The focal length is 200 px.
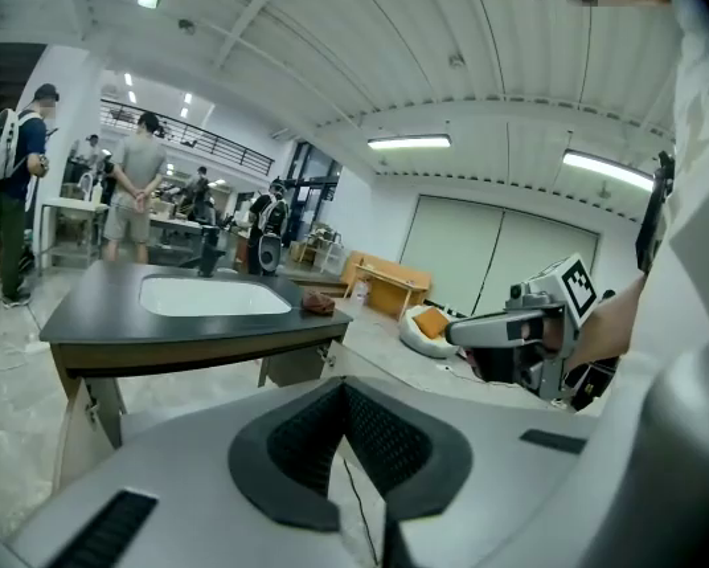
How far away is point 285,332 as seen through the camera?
0.487m

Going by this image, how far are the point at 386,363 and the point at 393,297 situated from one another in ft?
6.101

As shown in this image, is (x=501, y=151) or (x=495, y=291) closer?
(x=501, y=151)

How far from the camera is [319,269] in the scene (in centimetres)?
483.9

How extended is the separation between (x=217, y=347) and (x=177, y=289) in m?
0.301

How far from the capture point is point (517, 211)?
3.043 m

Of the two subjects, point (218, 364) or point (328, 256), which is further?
point (328, 256)

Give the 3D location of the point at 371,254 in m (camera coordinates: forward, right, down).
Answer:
(4.487, 0.375, -0.654)

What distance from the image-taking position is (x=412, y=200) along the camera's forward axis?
407.5 centimetres

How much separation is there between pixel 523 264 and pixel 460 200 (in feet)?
5.500

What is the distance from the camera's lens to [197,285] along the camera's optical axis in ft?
1.744

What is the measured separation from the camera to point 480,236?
342.1 centimetres

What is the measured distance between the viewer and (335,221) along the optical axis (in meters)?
5.108

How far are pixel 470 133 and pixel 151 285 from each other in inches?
131.57

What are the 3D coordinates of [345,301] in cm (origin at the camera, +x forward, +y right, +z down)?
(384.3, -16.2, 33.2)

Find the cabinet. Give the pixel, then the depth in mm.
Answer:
(197, 327), 335 mm

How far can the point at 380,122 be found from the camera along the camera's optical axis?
2406 mm
